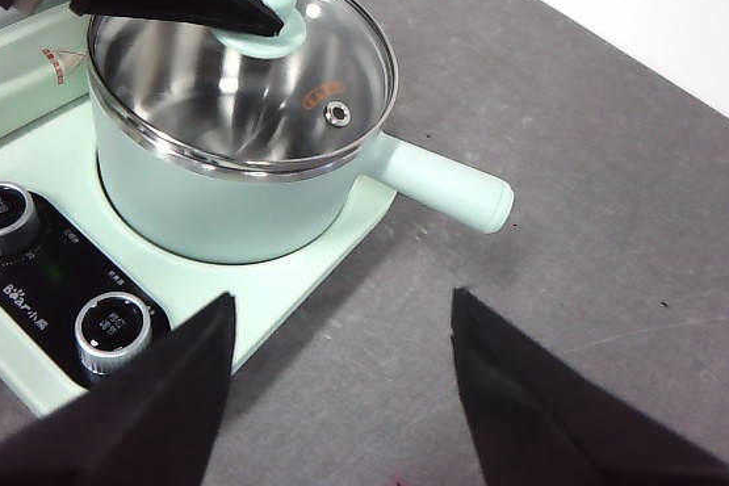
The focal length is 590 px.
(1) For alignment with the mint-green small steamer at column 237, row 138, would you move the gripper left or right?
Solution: Left
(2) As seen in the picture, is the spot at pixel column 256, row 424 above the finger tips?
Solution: No
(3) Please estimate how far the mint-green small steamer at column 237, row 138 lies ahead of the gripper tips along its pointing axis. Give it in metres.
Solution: ~0.21 m
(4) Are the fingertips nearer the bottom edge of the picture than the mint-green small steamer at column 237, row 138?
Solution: Yes
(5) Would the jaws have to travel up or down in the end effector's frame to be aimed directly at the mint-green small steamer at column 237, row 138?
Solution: Down
